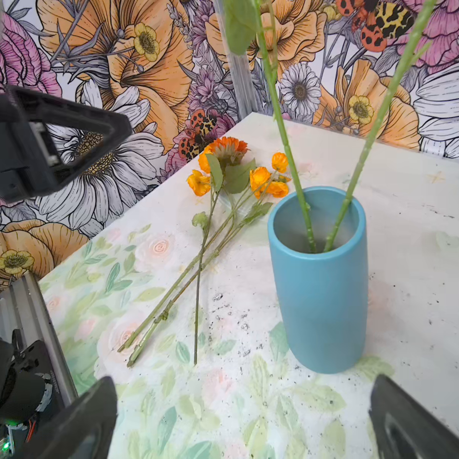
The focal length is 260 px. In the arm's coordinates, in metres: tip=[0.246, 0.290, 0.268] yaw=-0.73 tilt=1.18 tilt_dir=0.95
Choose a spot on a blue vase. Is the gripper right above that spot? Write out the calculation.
Blue vase: pixel (320, 281)
Going straight down, the gripper lands at: (300, 446)
Error right in the picture ≈ 0.043 m
Error up in the picture ≈ 0.077 m
Picture right, in the arm's axes = (cos(yaw), sin(yaw)) = (cos(-0.73), sin(-0.73)) = (0.745, -0.667)
Picture up, in the arm's axes = (-sin(yaw), cos(yaw)) = (0.667, 0.745)
Move = error right * picture right + error up * picture up = 0.043 * (0.745, -0.667) + 0.077 * (0.667, 0.745) = (0.083, 0.029) m
New position = tip + move = (0.246, 0.290) + (0.083, 0.029) = (0.329, 0.319) m
Length of the move = sqrt(0.083^2 + 0.029^2) = 0.088 m
Lined up (within 0.02 m)? 0.088 >= 0.02, so no
